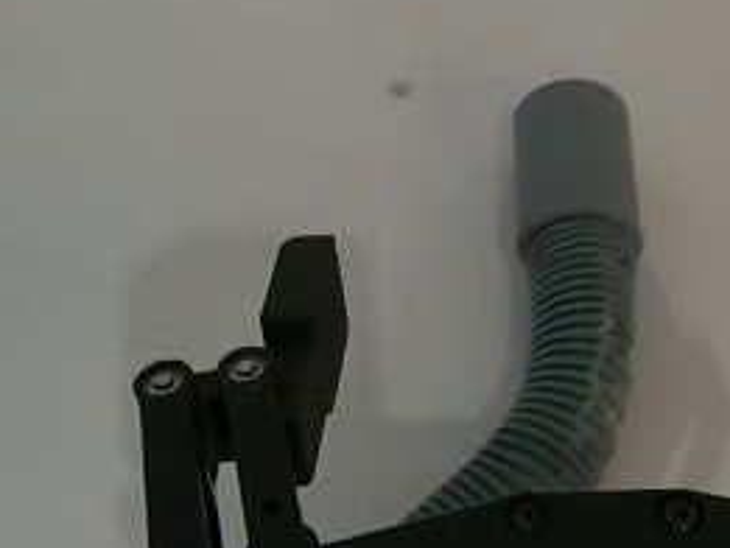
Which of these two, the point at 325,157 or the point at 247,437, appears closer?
the point at 247,437

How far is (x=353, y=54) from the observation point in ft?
0.98

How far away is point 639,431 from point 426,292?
58mm

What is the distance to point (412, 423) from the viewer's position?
245 mm

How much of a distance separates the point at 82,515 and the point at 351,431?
0.182 feet

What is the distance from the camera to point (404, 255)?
0.27 metres

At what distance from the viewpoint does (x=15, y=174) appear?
0.28 metres

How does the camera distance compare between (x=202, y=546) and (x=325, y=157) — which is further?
(x=325, y=157)

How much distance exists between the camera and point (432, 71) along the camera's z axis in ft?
0.97

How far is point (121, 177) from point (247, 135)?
0.105 ft

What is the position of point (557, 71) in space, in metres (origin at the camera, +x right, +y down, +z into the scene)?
(0.053, -0.055, 0.294)

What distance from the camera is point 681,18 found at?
303 mm

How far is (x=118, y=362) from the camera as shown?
25.4 cm

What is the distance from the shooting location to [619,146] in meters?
0.25

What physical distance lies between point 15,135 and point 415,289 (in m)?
0.11

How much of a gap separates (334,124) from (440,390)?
7.9 centimetres

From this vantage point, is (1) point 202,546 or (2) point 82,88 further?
(2) point 82,88

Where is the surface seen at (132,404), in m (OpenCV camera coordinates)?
(-0.048, 0.027, 0.250)

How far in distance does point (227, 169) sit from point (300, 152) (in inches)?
0.72

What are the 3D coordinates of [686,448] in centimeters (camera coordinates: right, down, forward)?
(7.0, 3.8, 23.7)

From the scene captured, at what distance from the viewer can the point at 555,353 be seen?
0.723 ft
